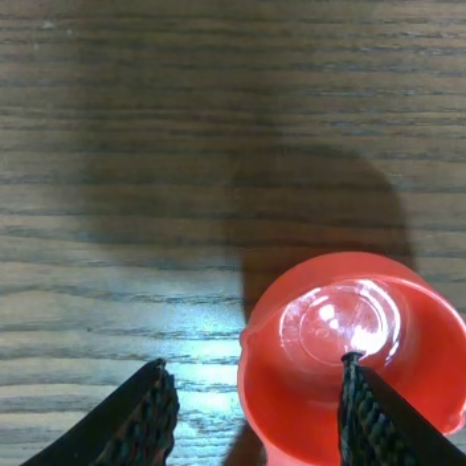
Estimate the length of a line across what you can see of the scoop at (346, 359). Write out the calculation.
True span ≈ 6.3 cm
Edge pixels: (240, 395), (462, 321)
Apparent span = √((462 - 240)² + (395 - 321)²) = 234 px
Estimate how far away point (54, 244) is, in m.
0.14
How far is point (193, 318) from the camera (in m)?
0.14
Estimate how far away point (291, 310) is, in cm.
13.2
